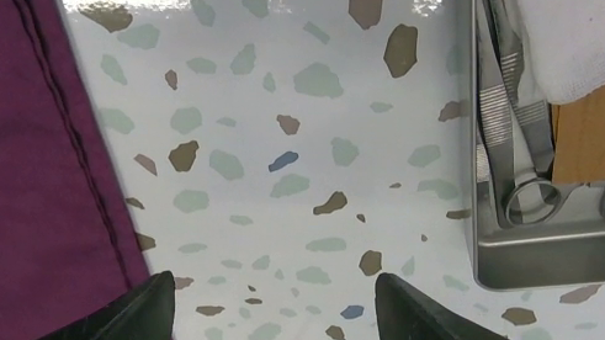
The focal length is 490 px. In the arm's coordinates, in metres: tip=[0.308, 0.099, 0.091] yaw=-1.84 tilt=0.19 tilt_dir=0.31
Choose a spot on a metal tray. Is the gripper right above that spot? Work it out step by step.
Metal tray: pixel (571, 249)
Where the gripper would land: (295, 138)
Error right in the image ≈ 0.134 m
Error up in the image ≈ -0.048 m
Image right, in the arm's axes = (cos(yaw), sin(yaw)) = (cos(-1.84), sin(-1.84)) = (-0.266, -0.964)
Image up, in the arm's axes = (-sin(yaw), cos(yaw)) = (0.964, -0.266)
Move = error right × image right + error up × image up = 0.134 × (-0.266, -0.964) + (-0.048) × (0.964, -0.266) = (-0.082, -0.116) m
Goal = tip + move = (0.308, 0.099) + (-0.082, -0.116) = (0.226, -0.017) m
Length of the move = √((-0.082)² + (-0.116)²) = 0.142 m
Lined up (within 0.02 m)? 0.142 ≥ 0.02, so no
